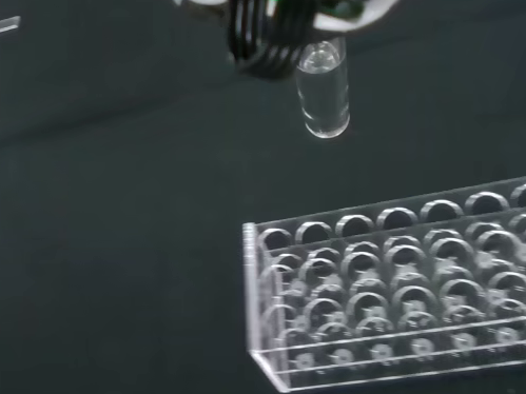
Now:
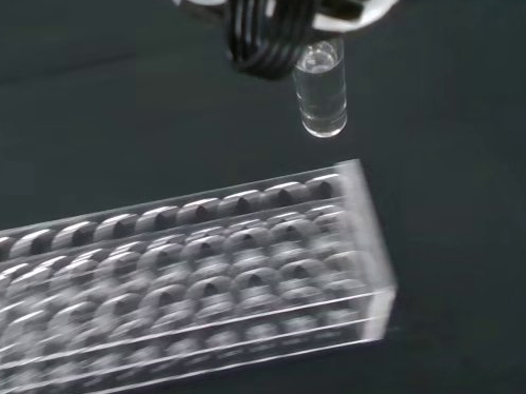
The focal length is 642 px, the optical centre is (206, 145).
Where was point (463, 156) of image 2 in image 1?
out of view
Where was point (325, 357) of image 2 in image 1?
out of view
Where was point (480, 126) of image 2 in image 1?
out of view
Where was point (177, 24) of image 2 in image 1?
[441, 4]
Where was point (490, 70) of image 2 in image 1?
out of view
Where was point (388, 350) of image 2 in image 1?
out of view
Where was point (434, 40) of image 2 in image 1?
out of view
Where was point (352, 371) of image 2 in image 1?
out of view
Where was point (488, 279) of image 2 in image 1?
out of view
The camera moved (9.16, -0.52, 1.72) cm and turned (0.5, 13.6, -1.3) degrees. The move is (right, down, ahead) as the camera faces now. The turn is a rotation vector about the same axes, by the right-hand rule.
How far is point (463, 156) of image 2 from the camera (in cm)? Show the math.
Match in image 1: out of view, so can't triangulate
Depth ≈ 45.0 cm
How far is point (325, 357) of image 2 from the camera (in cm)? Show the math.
Match in image 1: out of view, so can't triangulate
Depth ≈ 38.0 cm
